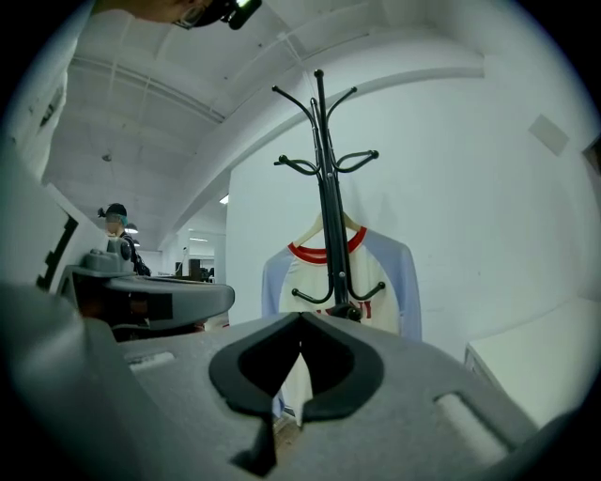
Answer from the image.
Input: From this vantage point, how far off is point column 259, row 277?
Output: 90.9 centimetres
Input: What distance separates point column 407, row 288 from the camera?
Output: 33.5 centimetres
Input: How far does the camera sit from point column 272, row 139?
Output: 106.8 centimetres
Input: What depth would a depth sensor at the camera report for point column 311, row 262?
Output: 40.1 centimetres
